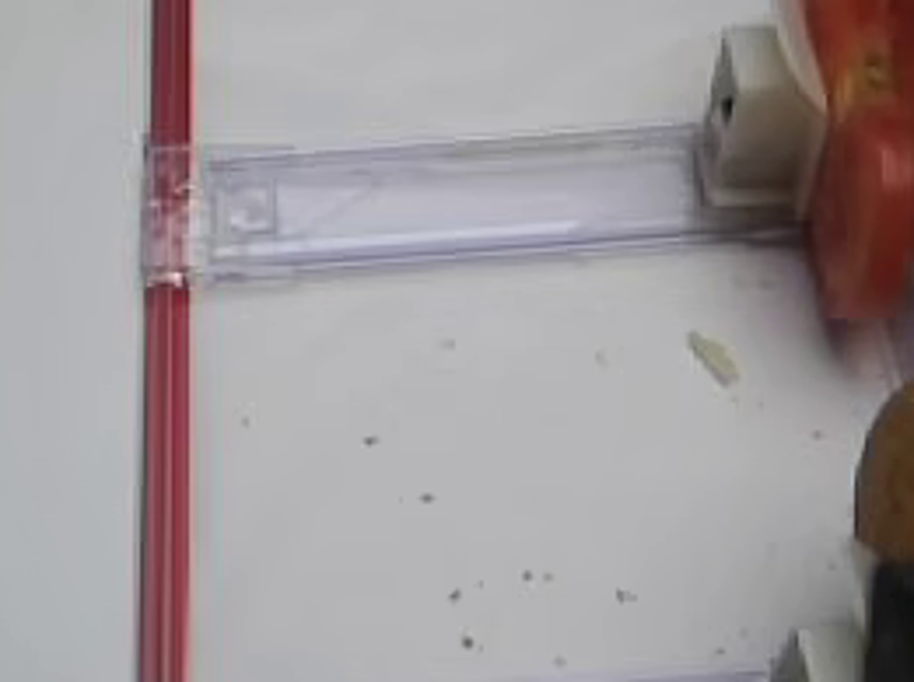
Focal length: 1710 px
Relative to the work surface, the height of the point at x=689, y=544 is 0mm.
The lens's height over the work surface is 329mm.
